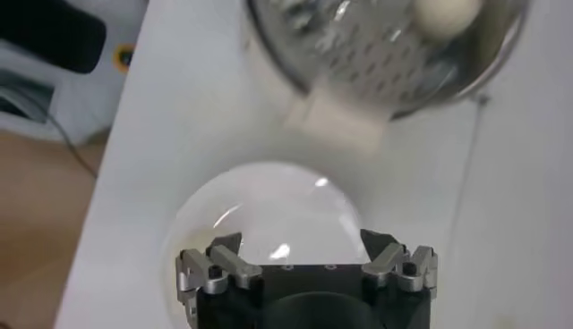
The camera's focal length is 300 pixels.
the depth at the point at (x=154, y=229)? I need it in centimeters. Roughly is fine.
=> 42 cm
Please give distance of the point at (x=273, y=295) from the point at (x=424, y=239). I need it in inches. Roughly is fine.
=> 18 in
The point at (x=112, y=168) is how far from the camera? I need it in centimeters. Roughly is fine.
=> 41 cm
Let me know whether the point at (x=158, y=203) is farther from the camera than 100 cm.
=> nope
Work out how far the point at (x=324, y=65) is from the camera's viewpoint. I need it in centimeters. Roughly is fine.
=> 32 cm
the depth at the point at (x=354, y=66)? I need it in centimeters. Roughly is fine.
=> 33 cm
